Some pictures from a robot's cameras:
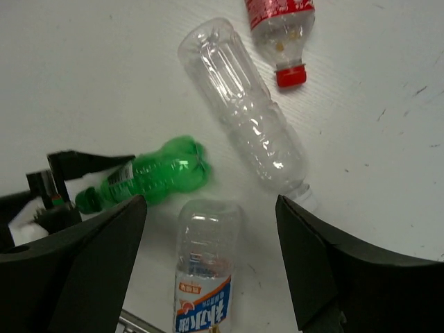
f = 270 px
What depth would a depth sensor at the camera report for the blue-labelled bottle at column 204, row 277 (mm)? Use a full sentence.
The z-distance from the camera to the blue-labelled bottle at column 204, row 277 is 276mm.
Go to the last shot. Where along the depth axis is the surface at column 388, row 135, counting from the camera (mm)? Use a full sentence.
The z-distance from the camera to the surface at column 388, row 135 is 290mm.
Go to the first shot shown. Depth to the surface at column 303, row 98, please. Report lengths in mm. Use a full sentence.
The distance between the lens and the surface at column 303, row 98 is 298mm.
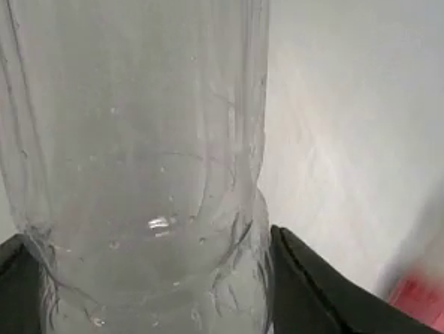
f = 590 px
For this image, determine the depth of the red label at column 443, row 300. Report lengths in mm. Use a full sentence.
The z-distance from the camera to the red label at column 443, row 300 is 299mm.
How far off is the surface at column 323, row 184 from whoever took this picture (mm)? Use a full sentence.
The z-distance from the camera to the surface at column 323, row 184 is 357mm.
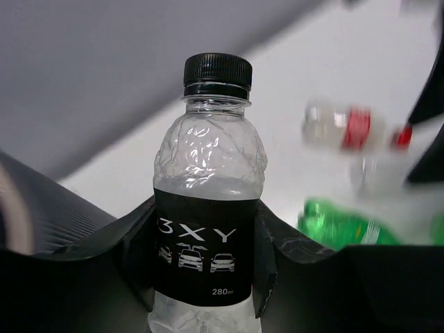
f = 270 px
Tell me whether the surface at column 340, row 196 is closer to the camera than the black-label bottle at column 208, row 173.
no
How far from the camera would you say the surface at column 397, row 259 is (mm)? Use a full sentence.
The surface at column 397, row 259 is at a depth of 32mm.
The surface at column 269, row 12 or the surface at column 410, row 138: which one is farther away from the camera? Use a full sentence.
Of the surface at column 269, row 12 and the surface at column 410, row 138, the more distant from the viewpoint is the surface at column 269, row 12.
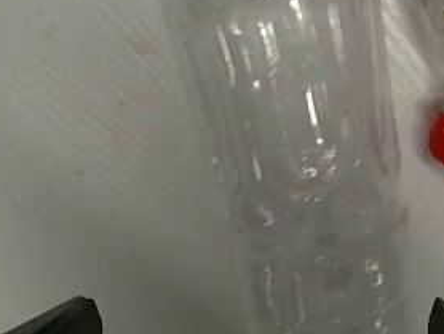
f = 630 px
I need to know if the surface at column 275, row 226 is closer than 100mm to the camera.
no
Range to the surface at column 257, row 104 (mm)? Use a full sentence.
The distance from the camera to the surface at column 257, row 104 is 228mm.
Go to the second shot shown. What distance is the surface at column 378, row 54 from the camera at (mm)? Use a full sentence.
Looking through the camera, the surface at column 378, row 54 is about 364mm away.
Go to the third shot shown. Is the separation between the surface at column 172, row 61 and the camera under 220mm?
no
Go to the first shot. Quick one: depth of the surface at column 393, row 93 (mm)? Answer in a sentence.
The camera's distance to the surface at column 393, row 93 comes out to 284mm.
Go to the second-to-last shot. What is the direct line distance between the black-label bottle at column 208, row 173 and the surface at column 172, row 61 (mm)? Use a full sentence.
distance from the black-label bottle at column 208, row 173 to the surface at column 172, row 61 is roughly 492mm
